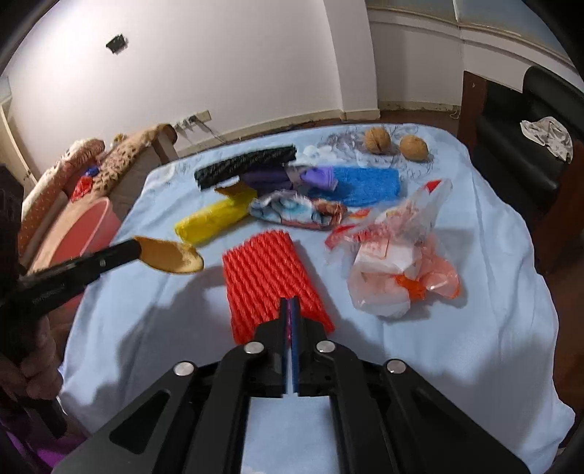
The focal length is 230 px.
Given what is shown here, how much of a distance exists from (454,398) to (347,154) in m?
0.282

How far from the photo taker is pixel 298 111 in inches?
58.19

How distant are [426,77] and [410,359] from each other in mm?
2172

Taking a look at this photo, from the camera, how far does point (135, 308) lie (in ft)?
0.617

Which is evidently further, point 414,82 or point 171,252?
point 414,82

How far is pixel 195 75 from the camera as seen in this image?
1.159m

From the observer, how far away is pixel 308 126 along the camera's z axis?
1.475 meters

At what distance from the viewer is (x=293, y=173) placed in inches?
8.03

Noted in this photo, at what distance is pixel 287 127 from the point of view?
1.529 meters

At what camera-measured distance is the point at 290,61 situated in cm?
116.5

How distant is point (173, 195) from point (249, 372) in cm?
30.8

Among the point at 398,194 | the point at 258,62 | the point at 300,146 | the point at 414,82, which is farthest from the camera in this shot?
the point at 414,82

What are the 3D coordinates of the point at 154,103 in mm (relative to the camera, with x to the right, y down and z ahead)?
(-1074, -1135, 1259)

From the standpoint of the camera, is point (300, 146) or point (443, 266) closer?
point (443, 266)

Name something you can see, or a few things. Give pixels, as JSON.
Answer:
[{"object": "red foam net", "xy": [272, 277]}]

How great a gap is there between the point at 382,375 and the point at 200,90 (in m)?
1.838

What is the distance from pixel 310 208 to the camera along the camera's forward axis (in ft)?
0.614

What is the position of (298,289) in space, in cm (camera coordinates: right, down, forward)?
(0.6, 2.8, 14.8)
